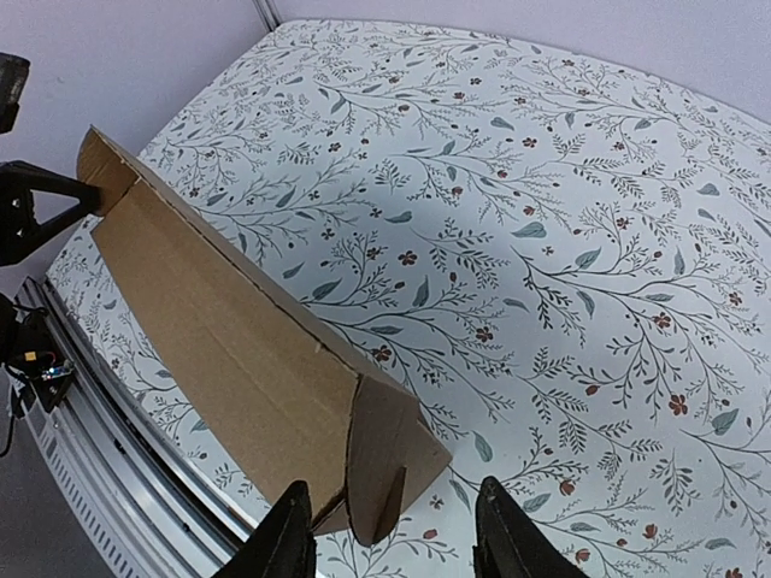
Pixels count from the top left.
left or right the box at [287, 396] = left
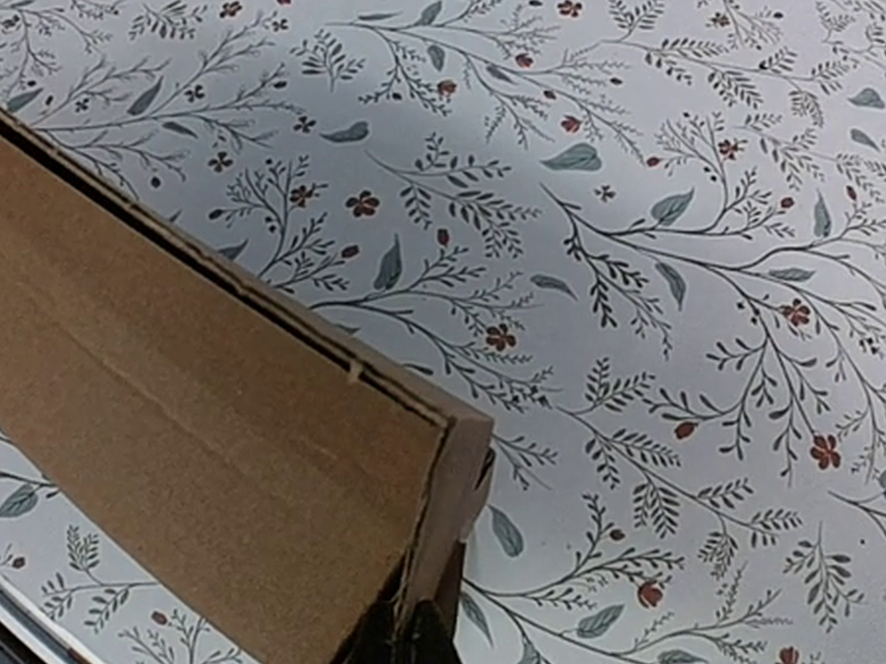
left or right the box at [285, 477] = left
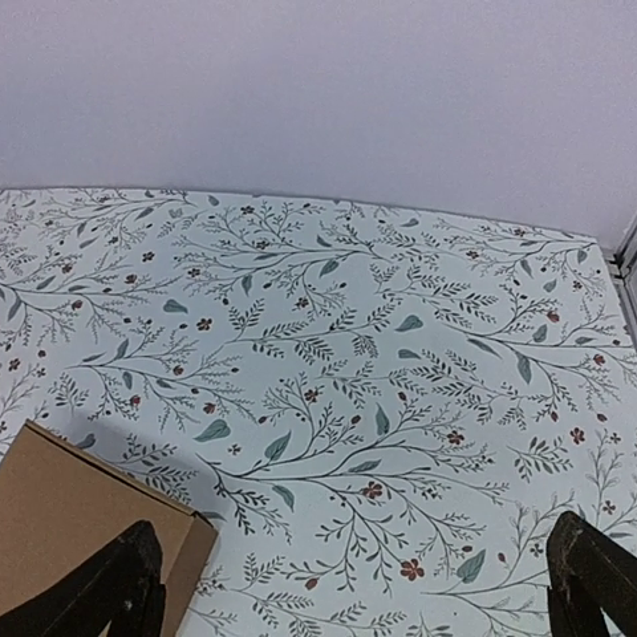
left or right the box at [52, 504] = left
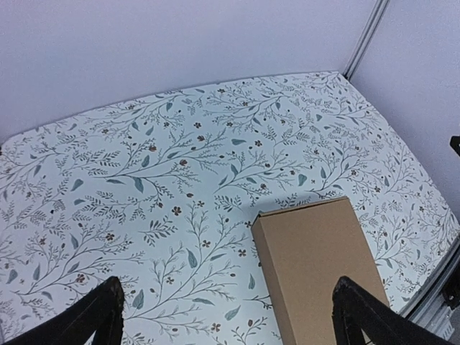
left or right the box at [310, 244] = right
